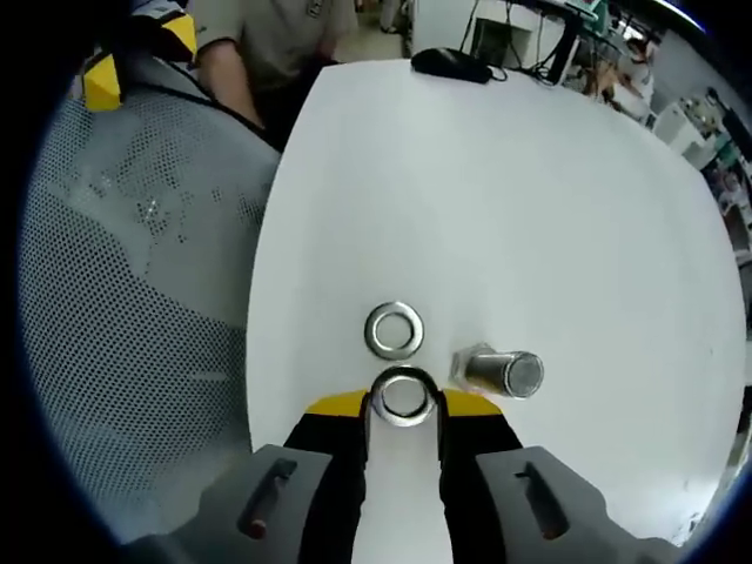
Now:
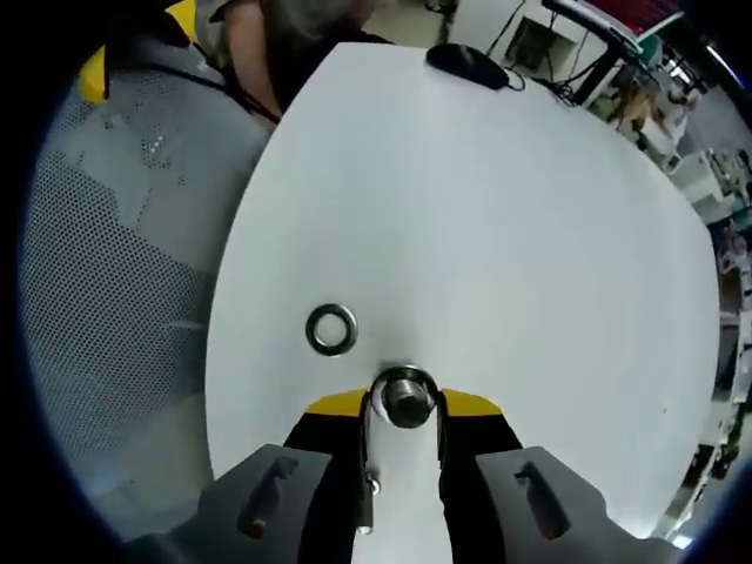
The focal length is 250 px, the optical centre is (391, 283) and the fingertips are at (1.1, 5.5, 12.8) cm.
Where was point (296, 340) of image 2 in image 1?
[333, 347]
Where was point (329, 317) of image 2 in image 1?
[381, 320]
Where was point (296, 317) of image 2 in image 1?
[328, 325]
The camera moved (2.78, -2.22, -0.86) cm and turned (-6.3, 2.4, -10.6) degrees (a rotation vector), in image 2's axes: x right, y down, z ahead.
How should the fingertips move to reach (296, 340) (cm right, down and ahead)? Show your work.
Same point in image 1: (333, 347)
Lens distortion: too large to triangulate
Estimated depth ≈ 16.4 cm
Right of the camera ≈ -6.7 cm
Down from the camera ≈ 4.0 cm
Offset = (right, down, depth) - fingertips = (-6.7, 4.0, 16.4) - (1.1, 5.5, 12.8) = (-7.8, -1.5, 3.6) cm
If I closed now, would that point be between the fingertips? no
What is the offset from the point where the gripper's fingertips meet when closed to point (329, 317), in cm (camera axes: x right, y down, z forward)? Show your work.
Same point in image 1: (381, 320)
Lens distortion: small
Without the rotation = (381, 320) rotated by (6.3, -2.4, 10.6) degrees = (367, 289)
Parallax in x = 367 - 329 = 38 px
Pixels from centre = 367 - 391 = -24 px
Depth = (focal length * move right - pixels from centre * move ahead) / parallax = (250 * 2.78 - (-24) * (-0.86)) / 38 = (695 - 20.64) / 38 = 674.36 / 38 = 17.7 cm
Right of the camera = (x - centre x) * depth / focal length = (329 - 391) * 17.7 / 250 = -4.4 cm
Down from the camera = (y - centre y) * depth / focal length = (317 - 283) * 17.7 / 250 = 2.4 cm
Offset = (right, down, depth) - fingertips = (-4.4, 2.4, 17.7) - (1.1, 5.5, 12.8) = (-5.5, -3.1, 4.9) cm
If I closed now, would that point be between the fingertips? no
